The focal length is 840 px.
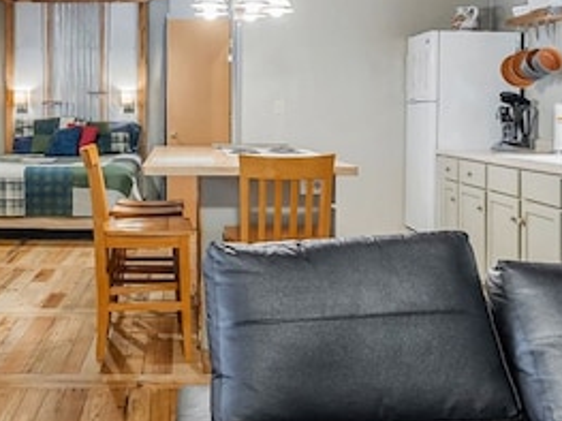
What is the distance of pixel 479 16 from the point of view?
6.78 meters

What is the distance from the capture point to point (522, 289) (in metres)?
2.03

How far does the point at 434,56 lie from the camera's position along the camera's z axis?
6.08 metres

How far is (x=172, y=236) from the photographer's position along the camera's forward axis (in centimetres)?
381

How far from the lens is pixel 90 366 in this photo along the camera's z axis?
12.4 ft

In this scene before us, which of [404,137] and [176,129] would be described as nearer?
[404,137]

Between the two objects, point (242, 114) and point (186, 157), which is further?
point (242, 114)

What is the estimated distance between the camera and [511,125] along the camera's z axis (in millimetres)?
5961

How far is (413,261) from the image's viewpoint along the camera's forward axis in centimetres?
202

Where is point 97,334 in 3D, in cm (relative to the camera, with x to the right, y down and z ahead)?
(-87, 58, 392)

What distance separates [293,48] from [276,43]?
5.5 inches

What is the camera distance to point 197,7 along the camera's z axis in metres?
4.54

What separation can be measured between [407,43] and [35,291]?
3.47m

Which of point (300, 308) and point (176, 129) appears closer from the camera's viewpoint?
point (300, 308)

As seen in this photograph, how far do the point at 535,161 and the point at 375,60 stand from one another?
2261 millimetres

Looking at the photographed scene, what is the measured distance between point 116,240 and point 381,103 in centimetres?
343

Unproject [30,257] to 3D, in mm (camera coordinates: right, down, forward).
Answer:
(-1929, 366, 6344)

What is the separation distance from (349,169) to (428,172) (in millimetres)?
2448

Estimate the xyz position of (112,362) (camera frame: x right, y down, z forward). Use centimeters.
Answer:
(-77, 69, 384)

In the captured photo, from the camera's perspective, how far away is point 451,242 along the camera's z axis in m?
2.10

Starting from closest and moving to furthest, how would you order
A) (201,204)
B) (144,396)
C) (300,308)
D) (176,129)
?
(300,308) < (144,396) < (201,204) < (176,129)

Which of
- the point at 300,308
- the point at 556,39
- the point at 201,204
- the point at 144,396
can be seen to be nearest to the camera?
the point at 300,308

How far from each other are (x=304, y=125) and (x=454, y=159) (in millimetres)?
1359
